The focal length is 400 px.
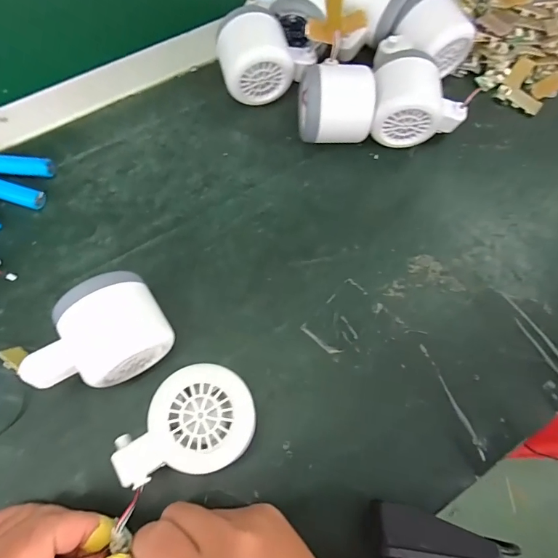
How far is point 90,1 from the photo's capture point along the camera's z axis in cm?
64.7

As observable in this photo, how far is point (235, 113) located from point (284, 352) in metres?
0.216

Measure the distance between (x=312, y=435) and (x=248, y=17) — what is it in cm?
32.3

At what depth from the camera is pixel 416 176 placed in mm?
347

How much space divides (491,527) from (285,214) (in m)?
0.929

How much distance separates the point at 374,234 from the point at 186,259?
5.96 inches

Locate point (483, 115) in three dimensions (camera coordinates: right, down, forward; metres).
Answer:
(0.190, -0.152, 0.376)

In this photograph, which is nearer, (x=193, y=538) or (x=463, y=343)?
(x=193, y=538)

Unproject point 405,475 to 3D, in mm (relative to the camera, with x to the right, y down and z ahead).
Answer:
(81, 125, 256)

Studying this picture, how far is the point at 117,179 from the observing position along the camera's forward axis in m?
0.335

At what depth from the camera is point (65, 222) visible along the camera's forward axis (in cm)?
32.1

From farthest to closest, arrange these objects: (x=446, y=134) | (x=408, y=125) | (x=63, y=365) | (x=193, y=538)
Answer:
1. (x=446, y=134)
2. (x=408, y=125)
3. (x=63, y=365)
4. (x=193, y=538)

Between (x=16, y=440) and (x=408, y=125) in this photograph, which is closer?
(x=16, y=440)

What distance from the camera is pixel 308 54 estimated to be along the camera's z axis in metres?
0.356

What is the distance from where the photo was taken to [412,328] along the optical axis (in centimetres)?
30.1

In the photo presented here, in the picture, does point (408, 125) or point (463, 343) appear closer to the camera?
point (463, 343)

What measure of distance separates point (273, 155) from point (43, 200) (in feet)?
0.622

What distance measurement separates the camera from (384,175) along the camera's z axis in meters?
0.348

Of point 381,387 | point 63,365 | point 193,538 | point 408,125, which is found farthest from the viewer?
point 408,125

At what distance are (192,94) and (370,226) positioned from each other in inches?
7.98

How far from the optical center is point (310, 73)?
0.313 meters

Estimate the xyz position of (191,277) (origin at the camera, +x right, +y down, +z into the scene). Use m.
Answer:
(-0.067, -0.001, 0.307)

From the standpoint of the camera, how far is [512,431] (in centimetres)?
27.5
